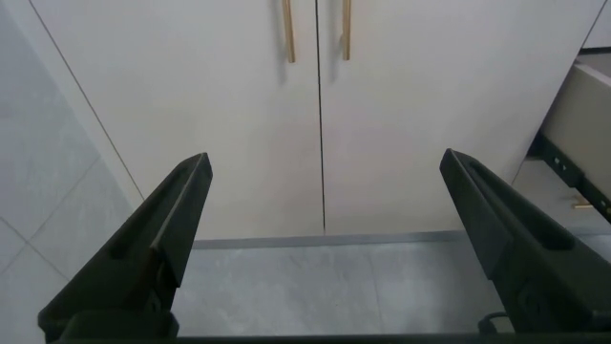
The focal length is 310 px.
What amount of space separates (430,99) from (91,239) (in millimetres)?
667

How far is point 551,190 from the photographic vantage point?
69.2cm

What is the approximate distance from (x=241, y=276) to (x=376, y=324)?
14.57 inches

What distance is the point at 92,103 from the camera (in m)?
0.529

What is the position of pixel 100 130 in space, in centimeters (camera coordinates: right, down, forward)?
(-37.1, -8.4, 56.5)

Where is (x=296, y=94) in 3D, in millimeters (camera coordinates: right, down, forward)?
(-13, -139, 528)

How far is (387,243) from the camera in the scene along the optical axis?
0.907 meters

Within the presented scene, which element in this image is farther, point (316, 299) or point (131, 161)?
point (316, 299)

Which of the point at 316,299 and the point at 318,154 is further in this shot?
the point at 316,299

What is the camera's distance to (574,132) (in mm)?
519

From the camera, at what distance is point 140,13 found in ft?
1.439

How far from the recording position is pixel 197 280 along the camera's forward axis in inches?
33.13

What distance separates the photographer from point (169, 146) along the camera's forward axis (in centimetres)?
59.4

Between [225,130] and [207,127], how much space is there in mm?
33

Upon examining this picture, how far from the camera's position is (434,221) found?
76.4 centimetres

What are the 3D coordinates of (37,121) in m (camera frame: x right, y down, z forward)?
(-0.411, -0.084, 0.476)

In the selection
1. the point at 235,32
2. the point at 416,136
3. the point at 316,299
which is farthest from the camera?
the point at 316,299

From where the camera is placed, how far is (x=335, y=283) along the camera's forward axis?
2.688ft

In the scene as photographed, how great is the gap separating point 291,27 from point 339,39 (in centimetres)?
7.5

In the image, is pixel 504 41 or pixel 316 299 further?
pixel 316 299

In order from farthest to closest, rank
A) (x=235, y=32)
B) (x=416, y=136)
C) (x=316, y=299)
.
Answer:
1. (x=316, y=299)
2. (x=416, y=136)
3. (x=235, y=32)

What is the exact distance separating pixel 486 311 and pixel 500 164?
36.2cm

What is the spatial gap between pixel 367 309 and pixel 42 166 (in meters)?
0.716
